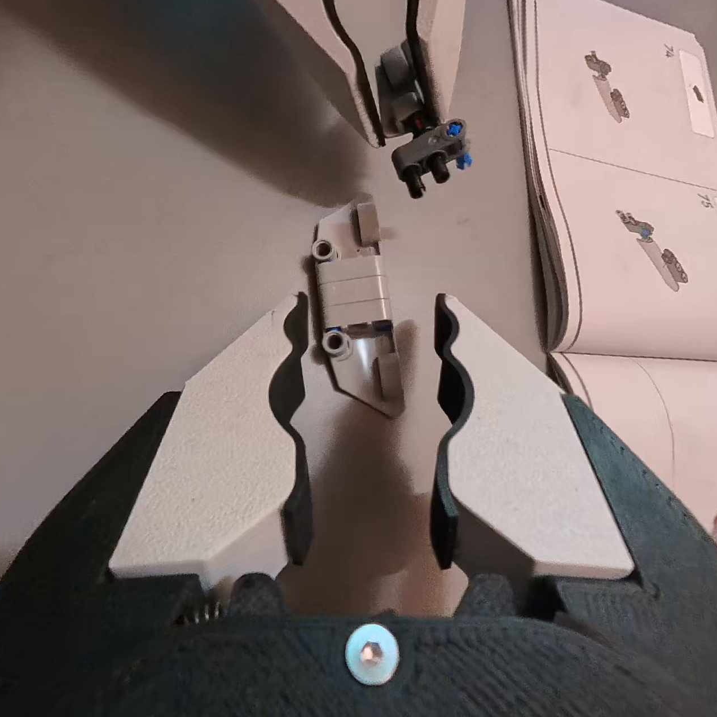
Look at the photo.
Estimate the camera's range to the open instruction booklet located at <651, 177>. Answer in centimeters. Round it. I'd say 21cm.
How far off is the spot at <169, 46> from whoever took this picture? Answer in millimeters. 160mm, roughly.
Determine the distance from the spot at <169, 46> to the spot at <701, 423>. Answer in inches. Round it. Roughly 10in in a straight line.
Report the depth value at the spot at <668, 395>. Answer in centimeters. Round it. 18cm from the camera.
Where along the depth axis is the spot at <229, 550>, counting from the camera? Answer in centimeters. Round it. Estimated at 7cm.
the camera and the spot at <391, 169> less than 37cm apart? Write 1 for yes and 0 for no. 1
